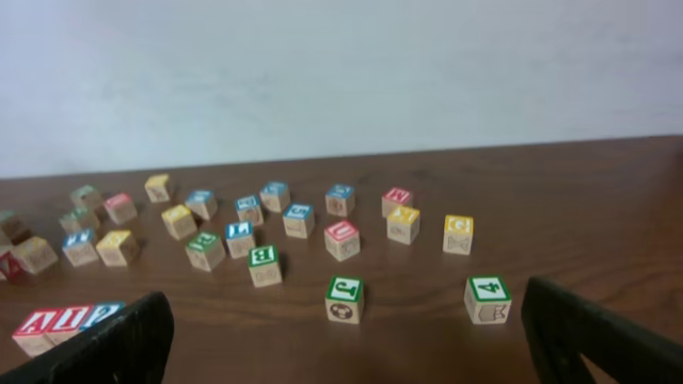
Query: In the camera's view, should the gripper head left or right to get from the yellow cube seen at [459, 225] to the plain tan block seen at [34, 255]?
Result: Left
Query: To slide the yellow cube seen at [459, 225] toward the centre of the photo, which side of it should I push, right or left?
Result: Right
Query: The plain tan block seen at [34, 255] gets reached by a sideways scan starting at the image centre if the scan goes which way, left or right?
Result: Left
